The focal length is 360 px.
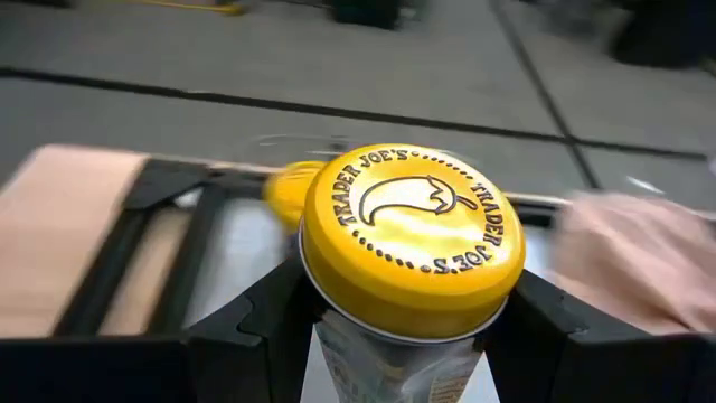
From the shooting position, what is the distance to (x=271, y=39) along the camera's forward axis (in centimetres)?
228.8

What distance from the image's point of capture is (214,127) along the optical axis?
1700 mm

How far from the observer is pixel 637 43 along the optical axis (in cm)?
269.4

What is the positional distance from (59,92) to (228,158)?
92.6cm

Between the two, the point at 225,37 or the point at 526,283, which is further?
the point at 225,37

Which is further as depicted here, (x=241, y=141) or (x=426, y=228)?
(x=241, y=141)

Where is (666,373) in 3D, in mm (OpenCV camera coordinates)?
(38, 21, 44)

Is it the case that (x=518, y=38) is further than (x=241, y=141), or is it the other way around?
(x=518, y=38)

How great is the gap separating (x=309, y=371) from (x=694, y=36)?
3738 mm

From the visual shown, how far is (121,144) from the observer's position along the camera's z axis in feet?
5.08

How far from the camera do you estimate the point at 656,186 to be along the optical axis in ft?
6.16

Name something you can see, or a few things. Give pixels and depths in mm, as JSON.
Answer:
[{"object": "yellow lid", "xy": [408, 274], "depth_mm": 69}, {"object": "yellow-lidded spice jar", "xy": [412, 242], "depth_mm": 74}]

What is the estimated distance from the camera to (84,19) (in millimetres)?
2122

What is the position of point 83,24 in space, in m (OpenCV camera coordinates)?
(-1.619, -1.056, 2.095)

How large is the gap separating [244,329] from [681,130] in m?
3.08

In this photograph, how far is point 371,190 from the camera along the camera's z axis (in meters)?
0.08

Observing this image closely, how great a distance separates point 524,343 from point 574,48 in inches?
138.47

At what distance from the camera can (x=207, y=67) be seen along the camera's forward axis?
6.564ft
